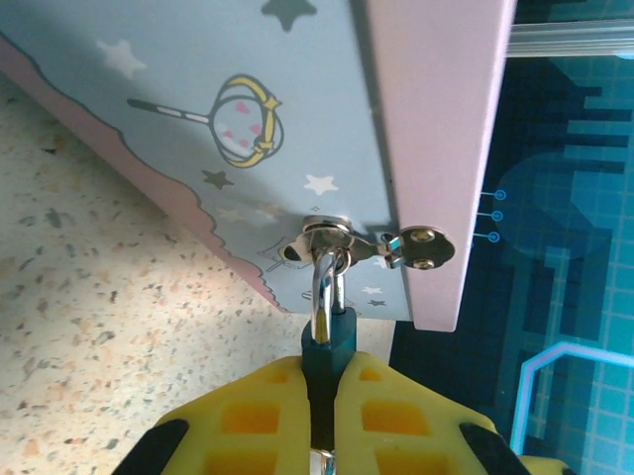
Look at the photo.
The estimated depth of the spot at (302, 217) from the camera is 0.08 m.
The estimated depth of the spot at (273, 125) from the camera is 0.06 m.
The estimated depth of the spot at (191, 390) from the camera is 0.15 m.
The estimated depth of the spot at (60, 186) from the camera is 0.09 m.
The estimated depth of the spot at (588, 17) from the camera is 0.60 m.
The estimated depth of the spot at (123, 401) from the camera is 0.12 m.
